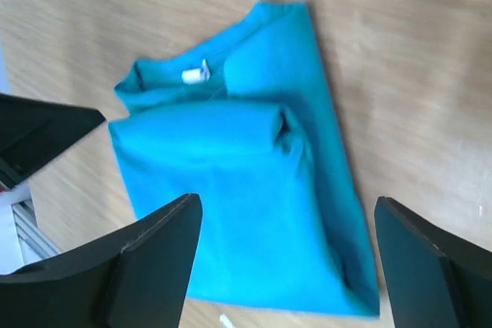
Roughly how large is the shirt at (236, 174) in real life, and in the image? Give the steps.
True span ≈ 20.9 cm
Edge pixels: (202, 43), (273, 310)
Span in the image = √((273 − 202)² + (310 − 43)²) = 276 px
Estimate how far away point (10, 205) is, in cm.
68.5
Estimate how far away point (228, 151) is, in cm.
24.3
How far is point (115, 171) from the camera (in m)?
0.429
